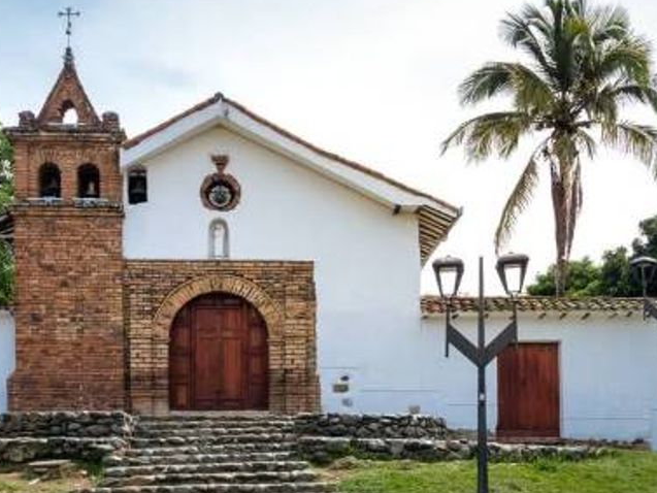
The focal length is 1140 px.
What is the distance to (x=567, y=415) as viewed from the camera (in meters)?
20.6

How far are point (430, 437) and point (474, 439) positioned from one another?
79cm

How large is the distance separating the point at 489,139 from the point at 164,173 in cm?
927

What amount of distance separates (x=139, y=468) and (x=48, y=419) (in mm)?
2254

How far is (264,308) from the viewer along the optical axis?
1976 cm

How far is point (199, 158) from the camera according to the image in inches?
782

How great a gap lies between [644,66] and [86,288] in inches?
531

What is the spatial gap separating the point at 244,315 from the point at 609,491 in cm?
729

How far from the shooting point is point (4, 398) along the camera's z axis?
762 inches

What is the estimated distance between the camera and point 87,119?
64.3ft

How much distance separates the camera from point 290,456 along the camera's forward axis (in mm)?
16589

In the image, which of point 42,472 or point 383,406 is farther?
point 383,406

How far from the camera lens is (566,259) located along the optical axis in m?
25.7

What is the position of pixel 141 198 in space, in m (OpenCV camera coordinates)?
(-3.27, -0.84, 19.73)

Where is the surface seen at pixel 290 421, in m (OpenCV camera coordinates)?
(-0.61, 2.79, 18.11)

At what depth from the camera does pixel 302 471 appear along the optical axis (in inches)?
618

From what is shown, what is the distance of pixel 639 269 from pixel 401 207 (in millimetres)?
4259

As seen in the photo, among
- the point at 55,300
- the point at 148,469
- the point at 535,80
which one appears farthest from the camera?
the point at 535,80

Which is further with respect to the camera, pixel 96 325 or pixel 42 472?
pixel 96 325

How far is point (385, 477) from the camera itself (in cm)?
1550

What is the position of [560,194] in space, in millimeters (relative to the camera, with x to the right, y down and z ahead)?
(5147, -1156, 25617)

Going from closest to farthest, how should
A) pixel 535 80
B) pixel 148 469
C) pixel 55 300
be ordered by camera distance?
pixel 148 469
pixel 55 300
pixel 535 80

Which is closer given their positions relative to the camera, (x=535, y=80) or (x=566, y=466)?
(x=566, y=466)
